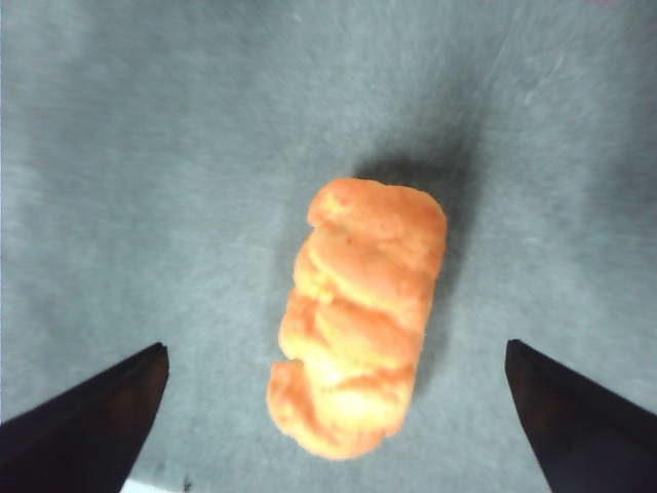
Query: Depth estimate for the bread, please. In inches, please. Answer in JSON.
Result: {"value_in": 6.3}
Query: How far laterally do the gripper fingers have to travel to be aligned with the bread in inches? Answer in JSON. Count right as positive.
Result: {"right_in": 0.3}
